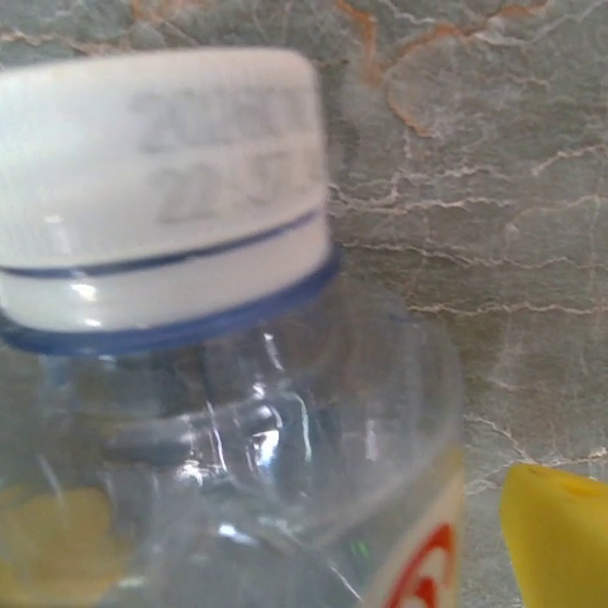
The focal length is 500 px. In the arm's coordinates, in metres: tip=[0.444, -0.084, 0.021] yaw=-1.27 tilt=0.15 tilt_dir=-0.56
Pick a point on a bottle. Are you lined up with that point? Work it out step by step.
Bottle: pixel (213, 421)
Going straight down, the gripper lands at: (306, 486)
Error right in the image ~ -0.017 m
Error up in the image ~ 0.018 m
Image right, in the arm's axes = (cos(yaw), sin(yaw)) = (cos(-1.27), sin(-1.27)) = (0.296, -0.955)
Image up, in the arm's axes = (-sin(yaw), cos(yaw)) = (0.955, 0.296)
Move = error right * image right + error up * image up = -0.017 * (0.296, -0.955) + 0.018 * (0.955, 0.296) = (0.012, 0.022) m
Goal = tip + move = (0.444, -0.084) + (0.012, 0.022) = (0.456, -0.062) m
Distance to move = sqrt(0.012**2 + 0.022**2) = 0.025 m
Lined up (within 0.02 m)? 0.025 >= 0.02, so no
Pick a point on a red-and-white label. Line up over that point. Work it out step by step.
Red-and-white label: pixel (418, 576)
Going straight down, the gripper lands at: (306, 486)
Error right in the image ~ 0.025 m
Error up in the image ~ -0.028 m
Image right, in the arm's axes = (cos(yaw), sin(yaw)) = (cos(-1.27), sin(-1.27)) = (0.296, -0.955)
Image up, in the arm's axes = (-sin(yaw), cos(yaw)) = (0.955, 0.296)
Move = error right * image right + error up * image up = 0.025 * (0.296, -0.955) + (-0.028) * (0.955, 0.296) = (-0.019, -0.032) m
Goal = tip + move = (0.444, -0.084) + (-0.019, -0.032) = (0.425, -0.116) m
Distance to move = sqrt((-0.019)**2 + (-0.032)**2) = 0.037 m
Lined up already (within 0.02 m)? 0.037 >= 0.02, so no
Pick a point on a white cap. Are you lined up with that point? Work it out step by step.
White cap: pixel (174, 164)
Going straight down, the gripper lands at: (306, 486)
Error right in the image ~ -0.019 m
Error up in the image ~ 0.060 m
Image right, in the arm's axes = (cos(yaw), sin(yaw)) = (cos(-1.27), sin(-1.27)) = (0.296, -0.955)
Image up, in the arm's axes = (-sin(yaw), cos(yaw)) = (0.955, 0.296)
Move = error right * image right + error up * image up = -0.019 * (0.296, -0.955) + 0.060 * (0.955, 0.296) = (0.052, 0.036) m
Goal = tip + move = (0.444, -0.084) + (0.052, 0.036) = (0.496, -0.048) m
Distance to move = sqrt(0.052**2 + 0.036**2) = 0.063 m
Lined up (within 0.02 m)? 0.063 >= 0.02, so no
